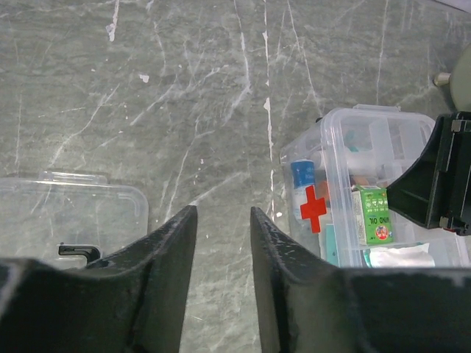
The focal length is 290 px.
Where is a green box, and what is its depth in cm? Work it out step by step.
Position in the image: (370, 198)
Endpoints: (367, 186), (376, 244)
Apparent span = √((376 − 367)² + (244 − 186)²) = 59 px
Real span ≈ 6.0 cm
Depth = focal length × real span ÷ apparent span = 290 × 6.0 ÷ 59 = 29.5 cm
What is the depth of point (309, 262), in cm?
7.8
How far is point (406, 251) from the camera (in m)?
0.307
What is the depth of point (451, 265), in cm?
32.1
